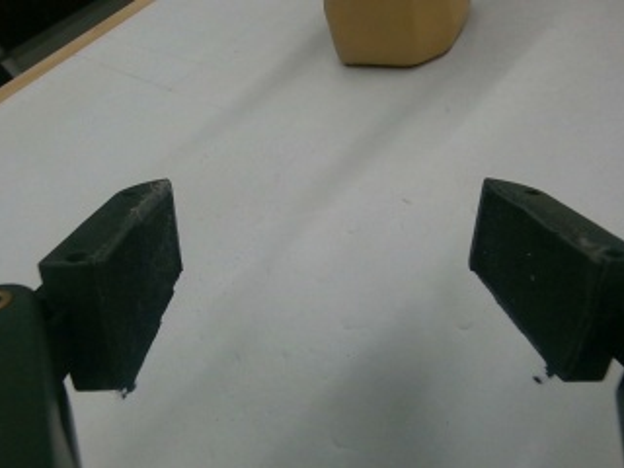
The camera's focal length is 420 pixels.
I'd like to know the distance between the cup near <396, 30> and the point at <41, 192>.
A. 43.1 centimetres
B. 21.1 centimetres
B.
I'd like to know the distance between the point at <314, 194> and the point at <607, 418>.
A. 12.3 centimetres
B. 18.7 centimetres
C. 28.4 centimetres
A.
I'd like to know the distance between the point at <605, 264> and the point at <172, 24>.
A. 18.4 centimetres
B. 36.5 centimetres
B.
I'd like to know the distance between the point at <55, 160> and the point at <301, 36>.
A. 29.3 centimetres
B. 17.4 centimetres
B.
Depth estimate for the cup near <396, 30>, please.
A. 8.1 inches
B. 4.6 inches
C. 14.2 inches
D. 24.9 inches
A.
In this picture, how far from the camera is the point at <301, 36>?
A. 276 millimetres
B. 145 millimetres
A.
